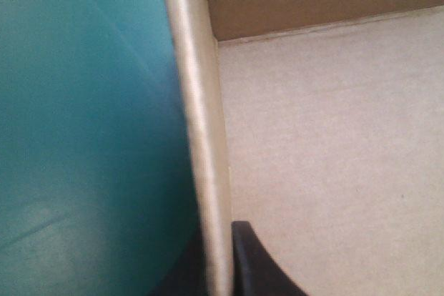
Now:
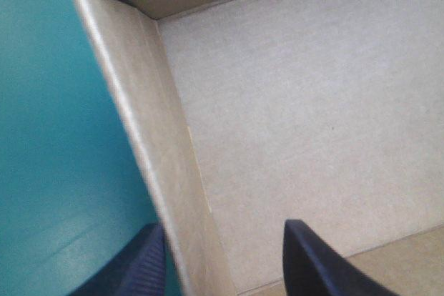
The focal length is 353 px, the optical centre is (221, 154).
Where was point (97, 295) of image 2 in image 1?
on the gripper
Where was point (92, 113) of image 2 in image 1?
[48, 67]
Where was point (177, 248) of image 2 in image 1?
moved
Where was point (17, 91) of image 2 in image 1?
out of view
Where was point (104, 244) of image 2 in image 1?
[43, 251]
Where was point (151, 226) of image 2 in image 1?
on the gripper
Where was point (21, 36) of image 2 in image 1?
out of view
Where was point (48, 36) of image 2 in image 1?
out of view
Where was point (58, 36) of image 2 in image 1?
out of view
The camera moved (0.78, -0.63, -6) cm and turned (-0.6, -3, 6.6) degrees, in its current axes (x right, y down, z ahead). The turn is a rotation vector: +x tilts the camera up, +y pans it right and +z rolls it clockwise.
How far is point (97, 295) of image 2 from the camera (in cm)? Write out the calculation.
In image 1: it moves with the camera, so can't triangulate
Depth ≈ 7.6 cm
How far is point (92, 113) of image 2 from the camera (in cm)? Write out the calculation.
In image 1: (48, 67)
Lens distortion: small
Corrected for the turn = (48, 67) rotated by (0.6, 3, -6.6) degrees = (61, 84)
Parallax in x = 61 - 92 = -31 px
Pixels from centre = 61 - 221 = -160 px
Depth = (focal length * move right - pixels from centre * move ahead) / parallax = (353 * 0.78 - (-160) * (-6)) / (-31) = (275.34 - 960) / (-31) = -684.66 / (-31) = 22.1 cm
